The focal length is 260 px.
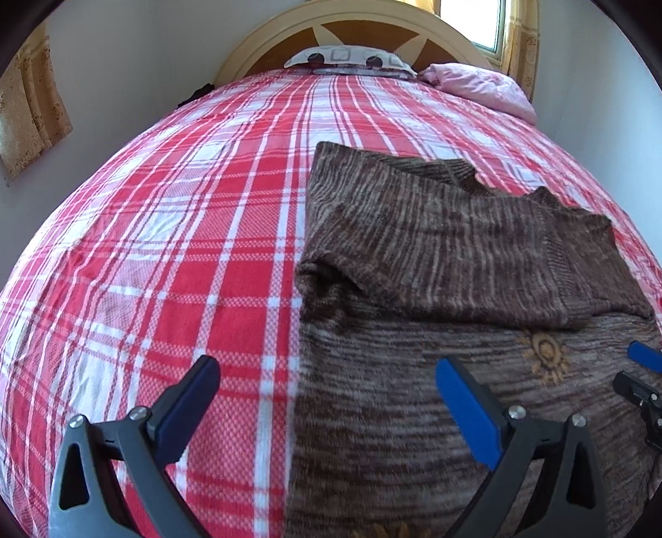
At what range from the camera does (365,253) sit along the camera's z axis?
156mm

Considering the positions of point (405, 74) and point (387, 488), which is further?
point (405, 74)

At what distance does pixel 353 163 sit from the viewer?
22.4cm

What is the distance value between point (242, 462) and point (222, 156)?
1.085ft

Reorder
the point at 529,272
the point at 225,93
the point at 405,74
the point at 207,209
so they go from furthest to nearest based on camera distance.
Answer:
1. the point at 405,74
2. the point at 225,93
3. the point at 207,209
4. the point at 529,272

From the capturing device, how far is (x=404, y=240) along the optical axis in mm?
174

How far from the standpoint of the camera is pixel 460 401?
0.08 m

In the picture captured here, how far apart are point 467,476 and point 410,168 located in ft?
0.82

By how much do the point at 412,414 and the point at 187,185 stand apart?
297 mm

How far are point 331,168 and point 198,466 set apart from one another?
0.779 feet

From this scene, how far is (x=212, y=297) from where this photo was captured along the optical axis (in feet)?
0.50

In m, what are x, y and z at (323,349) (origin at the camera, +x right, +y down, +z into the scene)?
(-0.004, 0.041, 0.127)

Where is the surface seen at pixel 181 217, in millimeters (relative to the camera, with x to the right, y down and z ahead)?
(-140, -51, 213)

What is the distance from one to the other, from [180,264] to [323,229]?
0.11 metres

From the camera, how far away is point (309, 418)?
0.10m

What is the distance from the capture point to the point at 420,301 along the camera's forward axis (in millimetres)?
140

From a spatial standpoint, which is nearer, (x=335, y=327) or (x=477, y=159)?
(x=335, y=327)

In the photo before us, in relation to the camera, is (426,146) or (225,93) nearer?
(426,146)

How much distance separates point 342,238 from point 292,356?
0.07m

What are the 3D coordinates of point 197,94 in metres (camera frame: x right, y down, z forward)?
(-0.808, -1.093, 1.170)

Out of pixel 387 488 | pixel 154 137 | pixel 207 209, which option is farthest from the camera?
pixel 154 137

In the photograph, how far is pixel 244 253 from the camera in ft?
0.59

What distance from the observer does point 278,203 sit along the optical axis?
0.722 ft
